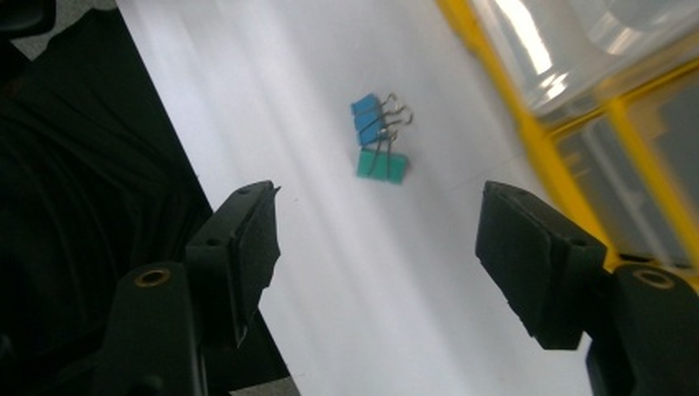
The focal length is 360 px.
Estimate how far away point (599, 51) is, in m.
0.21
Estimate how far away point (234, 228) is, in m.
0.07
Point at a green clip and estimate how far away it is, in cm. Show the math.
Pixel: (379, 162)
Edges: (360, 162), (404, 170)
Apparent span = √((404 − 360)² + (170 − 162)²) = 45 px
Real span ≈ 4.1 cm
Depth = focal length × real span ÷ apparent span = 360 × 4.1 ÷ 45 = 32.8 cm
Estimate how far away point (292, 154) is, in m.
0.35
